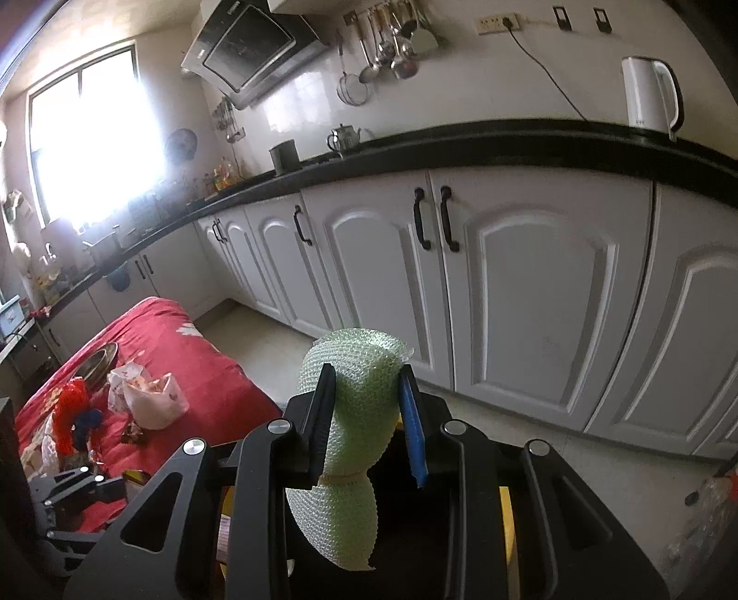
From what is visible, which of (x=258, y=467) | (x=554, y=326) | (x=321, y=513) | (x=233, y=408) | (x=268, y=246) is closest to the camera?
(x=258, y=467)

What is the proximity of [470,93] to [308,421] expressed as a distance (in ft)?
3.536

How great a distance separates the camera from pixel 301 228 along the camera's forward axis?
81.0cm

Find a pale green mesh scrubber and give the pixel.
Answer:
(355, 397)

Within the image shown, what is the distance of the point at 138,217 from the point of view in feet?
5.142

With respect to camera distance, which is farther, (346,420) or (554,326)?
(554,326)

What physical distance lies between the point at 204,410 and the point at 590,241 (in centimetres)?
58.1

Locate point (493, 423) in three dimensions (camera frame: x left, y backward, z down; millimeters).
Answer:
(-360, -694, 340)

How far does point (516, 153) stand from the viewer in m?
0.332

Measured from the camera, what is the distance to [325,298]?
0.950m

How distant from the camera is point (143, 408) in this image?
21.3 cm

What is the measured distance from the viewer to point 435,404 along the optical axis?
93mm

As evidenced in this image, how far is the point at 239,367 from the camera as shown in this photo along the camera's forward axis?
348 millimetres

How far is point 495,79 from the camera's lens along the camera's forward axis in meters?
0.646

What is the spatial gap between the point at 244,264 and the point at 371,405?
1356mm

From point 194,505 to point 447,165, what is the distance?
1.663 ft

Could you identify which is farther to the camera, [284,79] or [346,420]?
[284,79]

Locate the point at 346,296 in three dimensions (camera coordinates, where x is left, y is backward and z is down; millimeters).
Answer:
(61, -854, -22)
